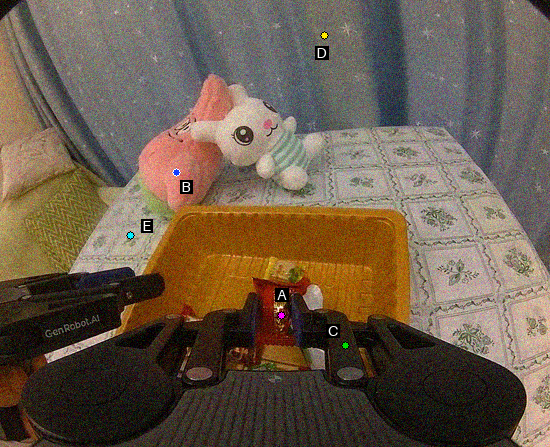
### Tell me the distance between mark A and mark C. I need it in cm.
6.8 cm.

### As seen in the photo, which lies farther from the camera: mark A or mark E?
Mark E.

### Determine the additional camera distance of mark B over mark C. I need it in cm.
26.4 cm.

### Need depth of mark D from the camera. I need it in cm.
38.1 cm.

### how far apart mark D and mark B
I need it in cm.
38.8 cm.

